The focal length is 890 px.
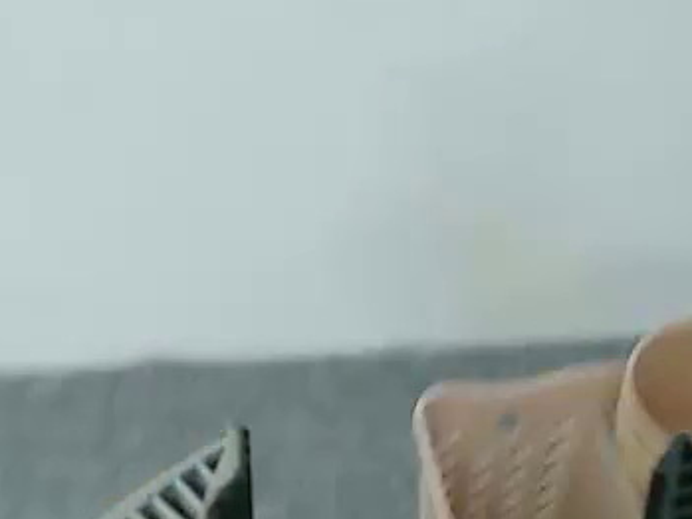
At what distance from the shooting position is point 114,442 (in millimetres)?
533

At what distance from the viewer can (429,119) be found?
1.583ft

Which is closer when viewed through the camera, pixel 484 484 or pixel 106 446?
pixel 484 484

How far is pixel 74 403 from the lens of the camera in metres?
0.56

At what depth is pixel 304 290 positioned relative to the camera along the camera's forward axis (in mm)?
564

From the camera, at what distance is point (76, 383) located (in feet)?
1.86

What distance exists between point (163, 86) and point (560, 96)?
0.21 meters

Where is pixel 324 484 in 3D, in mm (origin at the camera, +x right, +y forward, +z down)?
(-12, 488, 124)

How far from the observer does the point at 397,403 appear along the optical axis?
529 millimetres

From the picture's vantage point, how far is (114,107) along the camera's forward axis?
48.1 cm

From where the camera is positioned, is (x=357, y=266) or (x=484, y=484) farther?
(x=357, y=266)

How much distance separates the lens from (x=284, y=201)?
519 millimetres

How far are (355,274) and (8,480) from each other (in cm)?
23.9

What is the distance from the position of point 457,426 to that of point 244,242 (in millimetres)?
223

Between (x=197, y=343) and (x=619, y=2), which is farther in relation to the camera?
(x=197, y=343)

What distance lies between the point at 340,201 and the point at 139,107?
12.2 centimetres

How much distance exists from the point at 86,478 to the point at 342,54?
0.923ft

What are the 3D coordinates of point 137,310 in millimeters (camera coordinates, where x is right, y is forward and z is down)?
(-134, 577, 33)

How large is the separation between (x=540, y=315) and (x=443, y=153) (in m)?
0.14

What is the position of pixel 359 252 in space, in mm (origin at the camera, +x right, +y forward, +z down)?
(8, 543, -4)

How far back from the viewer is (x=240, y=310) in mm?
575
